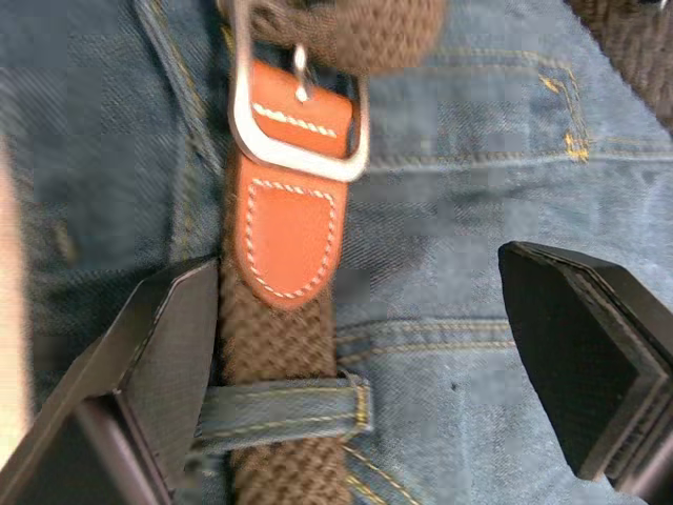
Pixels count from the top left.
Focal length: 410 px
the point at [603, 354] depth value	64 mm
the point at [604, 356] distance from viewpoint	64 mm
the point at [521, 41] compared to the buckle at [298, 158], nearer	the buckle at [298, 158]
straight-line distance the point at [187, 341] to the buckle at [298, 158]	49 mm
the point at [187, 341] observed depth	76 mm
farther object (the point at [578, 121] | the point at [487, 363])	the point at [578, 121]
the point at [403, 405] depth value	127 mm
